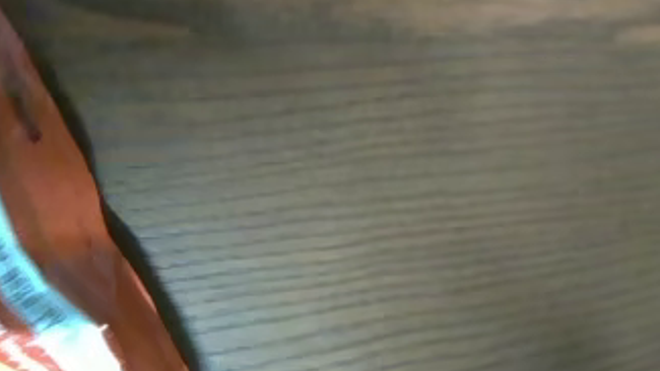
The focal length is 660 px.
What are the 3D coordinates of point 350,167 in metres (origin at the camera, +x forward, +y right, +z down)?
(0.183, 0.005, -0.005)

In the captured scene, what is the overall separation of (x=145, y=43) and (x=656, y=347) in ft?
0.675

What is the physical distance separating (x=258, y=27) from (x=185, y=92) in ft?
0.082

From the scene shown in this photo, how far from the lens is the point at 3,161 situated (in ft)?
0.458

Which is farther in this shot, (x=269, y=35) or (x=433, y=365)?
(x=433, y=365)

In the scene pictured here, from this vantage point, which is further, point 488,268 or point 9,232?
point 488,268

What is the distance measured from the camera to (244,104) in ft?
0.555

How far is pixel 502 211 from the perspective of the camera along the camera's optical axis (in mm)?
204

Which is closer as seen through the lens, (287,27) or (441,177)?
(287,27)

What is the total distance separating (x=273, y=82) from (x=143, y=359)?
7.6cm

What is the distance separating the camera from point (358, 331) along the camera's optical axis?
0.191 m

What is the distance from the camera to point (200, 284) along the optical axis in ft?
0.561

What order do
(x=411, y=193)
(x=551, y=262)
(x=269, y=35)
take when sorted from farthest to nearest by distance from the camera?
(x=551, y=262)
(x=411, y=193)
(x=269, y=35)

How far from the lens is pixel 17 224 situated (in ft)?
0.460

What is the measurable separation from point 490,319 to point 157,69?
126 millimetres

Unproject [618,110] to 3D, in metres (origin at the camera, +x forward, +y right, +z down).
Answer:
(0.217, 0.094, -0.025)

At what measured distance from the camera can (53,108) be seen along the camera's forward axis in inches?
5.89

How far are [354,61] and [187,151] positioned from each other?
5.1 cm

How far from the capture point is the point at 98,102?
0.156 meters

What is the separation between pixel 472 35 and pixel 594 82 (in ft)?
0.159

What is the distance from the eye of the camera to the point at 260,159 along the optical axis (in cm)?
17.3

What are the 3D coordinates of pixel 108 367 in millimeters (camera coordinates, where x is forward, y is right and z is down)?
(147, -50, 41)

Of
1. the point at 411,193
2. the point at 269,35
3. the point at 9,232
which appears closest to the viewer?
the point at 9,232
